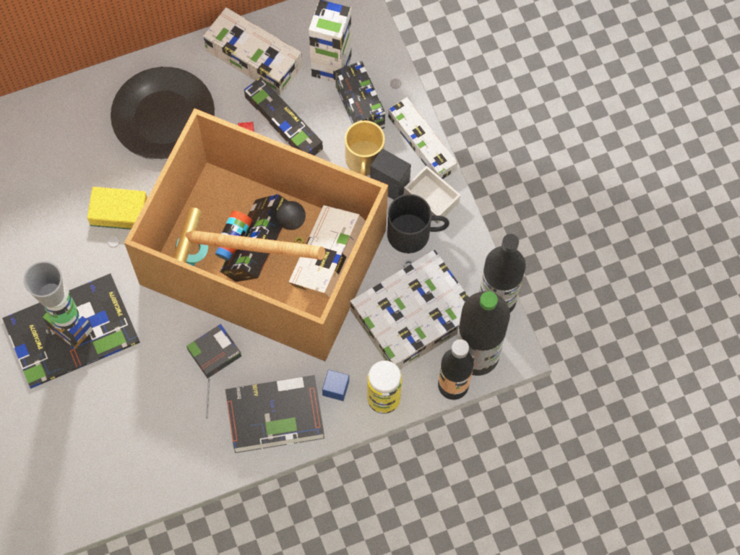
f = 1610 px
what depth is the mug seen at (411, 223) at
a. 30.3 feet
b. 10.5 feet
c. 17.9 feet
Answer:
b. 10.5 feet
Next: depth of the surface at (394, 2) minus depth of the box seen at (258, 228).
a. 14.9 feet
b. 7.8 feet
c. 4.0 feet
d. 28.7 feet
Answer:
c. 4.0 feet
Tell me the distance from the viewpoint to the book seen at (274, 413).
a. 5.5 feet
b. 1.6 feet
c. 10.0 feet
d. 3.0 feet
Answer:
c. 10.0 feet
